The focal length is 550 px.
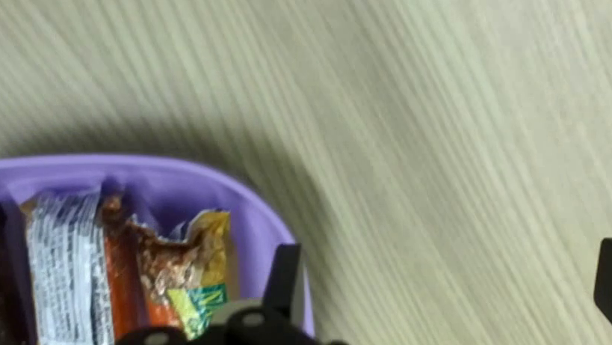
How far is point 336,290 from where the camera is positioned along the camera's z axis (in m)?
0.270

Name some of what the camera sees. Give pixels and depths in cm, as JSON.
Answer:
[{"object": "purple tray", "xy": [126, 163], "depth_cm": 22.6}]

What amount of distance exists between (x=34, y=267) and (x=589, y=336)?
0.267 metres

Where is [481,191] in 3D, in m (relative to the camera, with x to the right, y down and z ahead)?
(0.082, 0.009, 0.249)

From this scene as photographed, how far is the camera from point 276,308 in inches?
4.71

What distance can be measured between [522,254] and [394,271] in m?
0.063

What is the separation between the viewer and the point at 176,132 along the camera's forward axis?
25.1cm

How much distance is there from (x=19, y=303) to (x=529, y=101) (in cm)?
24.9

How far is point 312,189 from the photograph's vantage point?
25.5 cm

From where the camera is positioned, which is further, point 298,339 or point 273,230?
point 273,230

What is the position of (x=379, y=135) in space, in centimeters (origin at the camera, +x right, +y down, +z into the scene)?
(3.3, -1.6, 24.5)

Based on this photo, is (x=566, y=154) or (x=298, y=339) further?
(x=566, y=154)

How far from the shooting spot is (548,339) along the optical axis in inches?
10.63

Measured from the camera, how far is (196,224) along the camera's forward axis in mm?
238

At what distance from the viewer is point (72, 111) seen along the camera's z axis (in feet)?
0.823

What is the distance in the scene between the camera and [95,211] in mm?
240

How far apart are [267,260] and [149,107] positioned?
0.289ft
